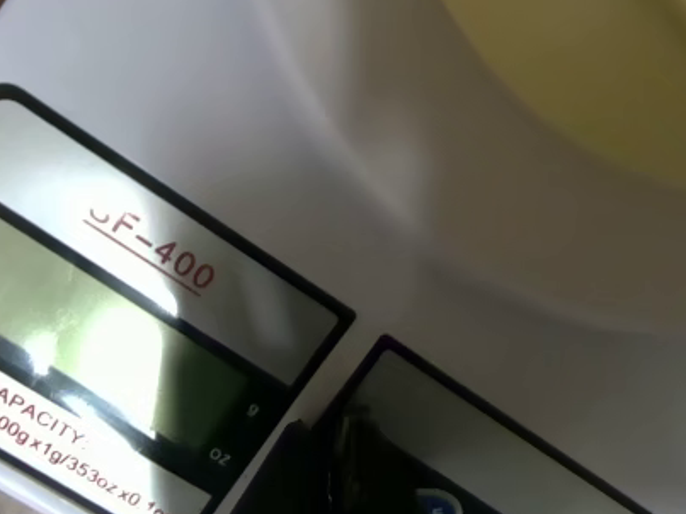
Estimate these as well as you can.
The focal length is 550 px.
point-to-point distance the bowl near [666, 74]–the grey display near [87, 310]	9.9 cm
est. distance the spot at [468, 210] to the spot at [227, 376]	4.8 cm
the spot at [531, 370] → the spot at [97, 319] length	7.3 cm
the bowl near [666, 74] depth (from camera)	8.7 cm
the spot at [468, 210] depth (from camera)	8.3 cm
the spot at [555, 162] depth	8.3 cm
